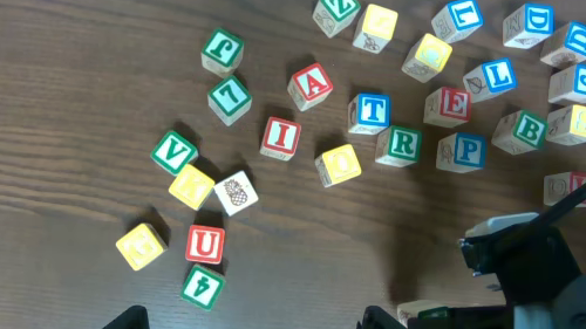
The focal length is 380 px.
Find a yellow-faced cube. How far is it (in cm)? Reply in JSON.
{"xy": [140, 245], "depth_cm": 32.5}
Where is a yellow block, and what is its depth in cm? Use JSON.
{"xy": [192, 185], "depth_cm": 33.2}
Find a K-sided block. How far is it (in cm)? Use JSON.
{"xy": [448, 103], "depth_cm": 35.9}
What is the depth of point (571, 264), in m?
0.202
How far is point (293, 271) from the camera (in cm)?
36.3
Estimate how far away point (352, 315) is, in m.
0.363
